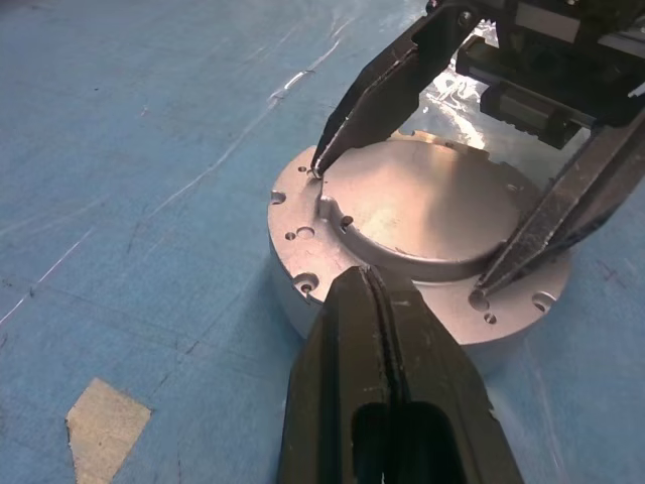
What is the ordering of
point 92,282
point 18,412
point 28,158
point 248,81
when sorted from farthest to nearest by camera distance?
point 248,81, point 28,158, point 92,282, point 18,412

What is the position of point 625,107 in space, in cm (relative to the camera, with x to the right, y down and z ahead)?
(8.3, -3.8, 10.6)

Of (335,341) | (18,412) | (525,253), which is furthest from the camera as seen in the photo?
(18,412)

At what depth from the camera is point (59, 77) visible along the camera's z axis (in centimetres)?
24.1

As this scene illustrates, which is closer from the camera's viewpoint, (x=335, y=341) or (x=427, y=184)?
(x=335, y=341)

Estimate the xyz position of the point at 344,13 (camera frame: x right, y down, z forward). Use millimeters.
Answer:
(16, -182, 305)

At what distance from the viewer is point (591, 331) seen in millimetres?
137

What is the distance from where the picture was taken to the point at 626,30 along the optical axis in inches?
4.05

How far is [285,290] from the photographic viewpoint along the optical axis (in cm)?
11.7

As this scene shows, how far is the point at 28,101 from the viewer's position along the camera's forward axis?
0.736 ft

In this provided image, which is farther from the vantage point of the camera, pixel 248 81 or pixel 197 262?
pixel 248 81

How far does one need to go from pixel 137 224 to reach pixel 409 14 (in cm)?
26.7

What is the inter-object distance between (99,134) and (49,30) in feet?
0.489

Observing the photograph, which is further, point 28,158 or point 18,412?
point 28,158

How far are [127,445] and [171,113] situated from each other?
17.1 cm

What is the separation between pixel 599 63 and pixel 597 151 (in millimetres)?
36

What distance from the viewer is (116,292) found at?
145mm

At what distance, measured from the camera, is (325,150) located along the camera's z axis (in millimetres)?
126

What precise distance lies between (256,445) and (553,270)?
9.9 cm

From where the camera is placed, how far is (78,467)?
0.109m

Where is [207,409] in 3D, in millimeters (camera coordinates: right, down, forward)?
(-36, 50, 119)

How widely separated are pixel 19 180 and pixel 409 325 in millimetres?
199

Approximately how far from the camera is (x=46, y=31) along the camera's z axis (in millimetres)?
280
